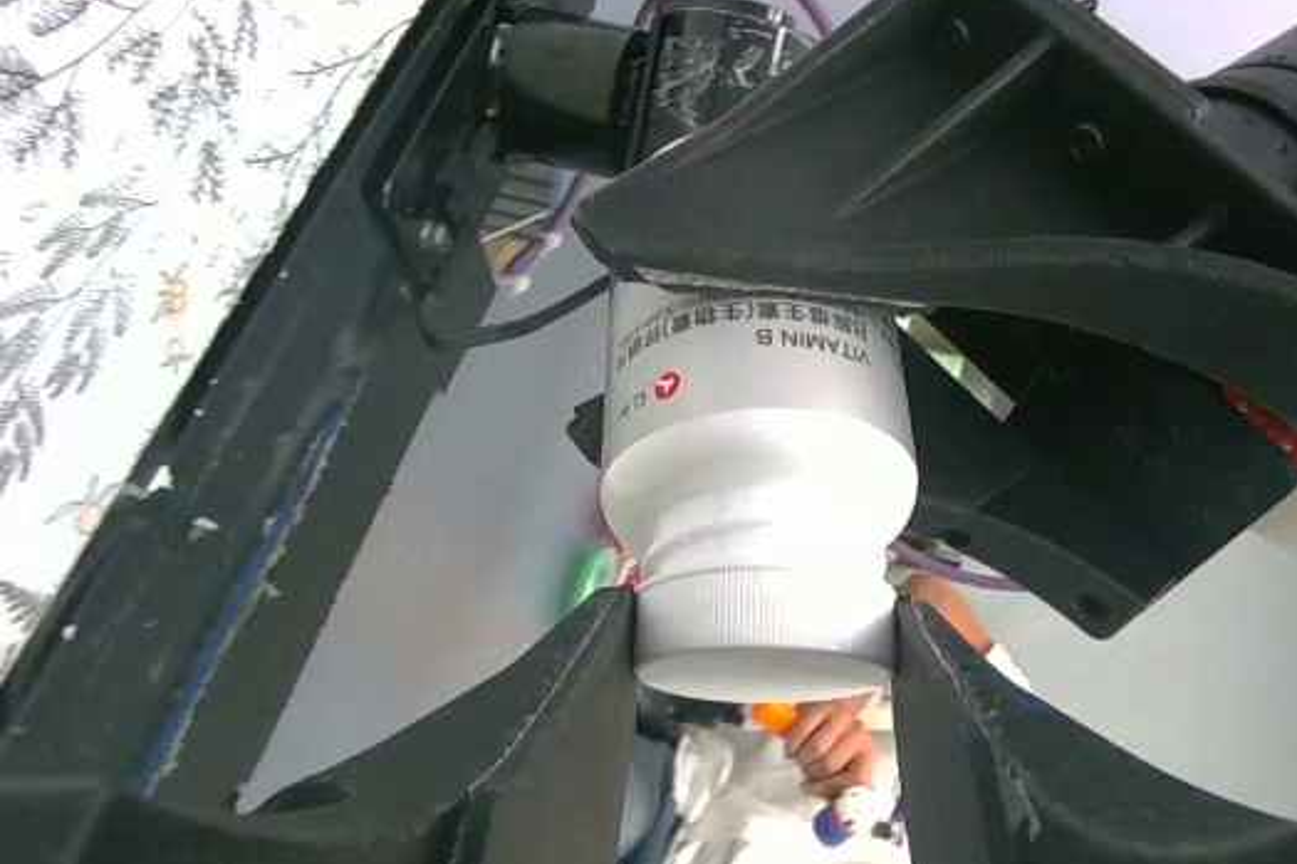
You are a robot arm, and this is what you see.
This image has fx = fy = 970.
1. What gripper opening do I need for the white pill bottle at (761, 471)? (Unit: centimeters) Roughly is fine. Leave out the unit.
5
